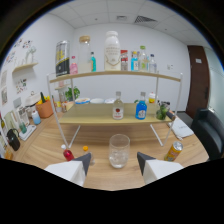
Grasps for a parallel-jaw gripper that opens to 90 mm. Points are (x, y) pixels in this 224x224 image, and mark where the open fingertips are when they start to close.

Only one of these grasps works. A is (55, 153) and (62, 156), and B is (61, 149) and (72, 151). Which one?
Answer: B

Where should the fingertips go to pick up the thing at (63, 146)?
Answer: [[61, 153], [70, 149]]

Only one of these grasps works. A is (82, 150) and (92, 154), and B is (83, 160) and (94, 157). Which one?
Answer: A

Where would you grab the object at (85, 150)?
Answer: [[81, 154], [92, 151]]

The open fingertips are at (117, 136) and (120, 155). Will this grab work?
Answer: No

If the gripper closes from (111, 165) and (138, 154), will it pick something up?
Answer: No

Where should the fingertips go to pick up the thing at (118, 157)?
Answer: [[106, 146], [132, 147]]

